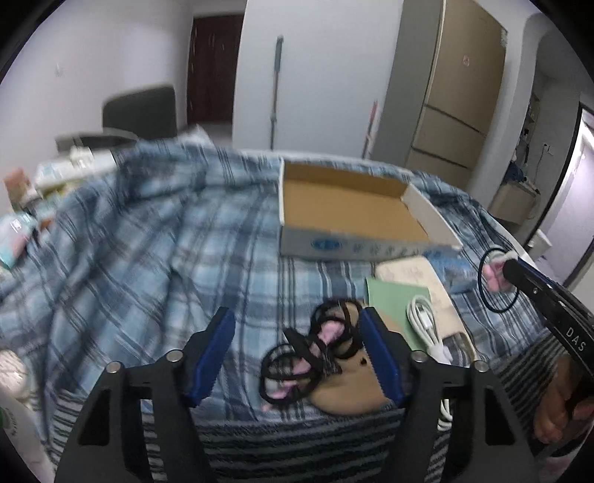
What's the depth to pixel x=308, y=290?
The camera is 21.4 centimeters from pixel x=308, y=290.
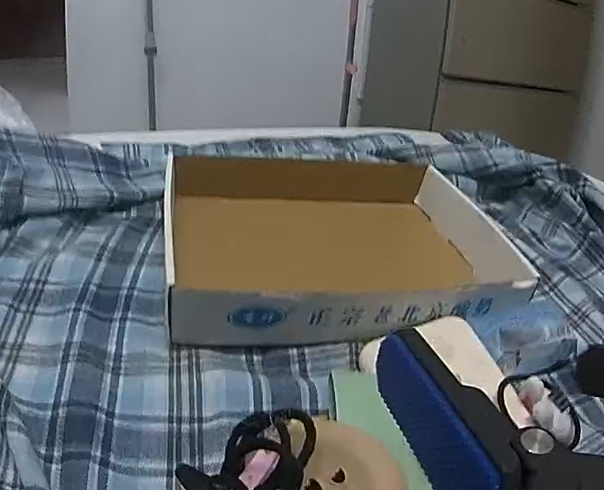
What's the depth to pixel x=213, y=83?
The camera is 146.5 centimeters from pixel x=213, y=83.
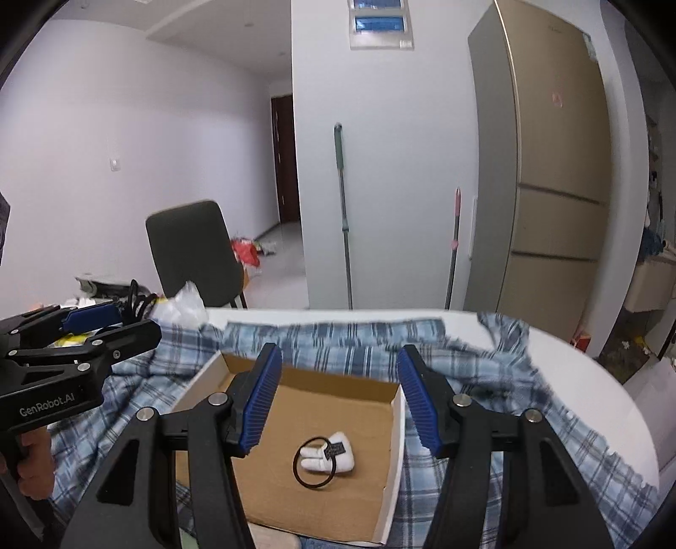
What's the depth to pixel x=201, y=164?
The camera is 212.0 centimeters from pixel x=201, y=164.
